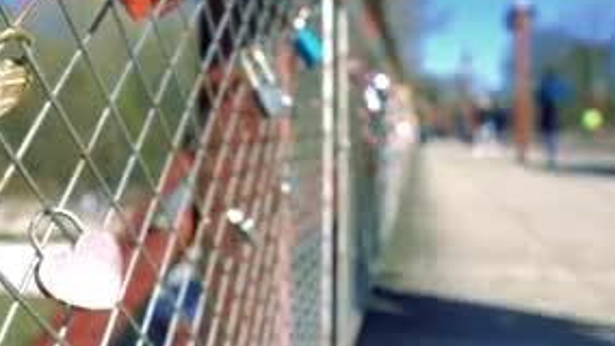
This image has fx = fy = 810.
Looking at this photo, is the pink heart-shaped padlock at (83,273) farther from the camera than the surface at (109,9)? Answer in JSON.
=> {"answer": false}
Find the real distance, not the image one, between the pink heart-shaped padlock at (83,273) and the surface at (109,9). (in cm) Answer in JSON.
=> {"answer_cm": 19.7}
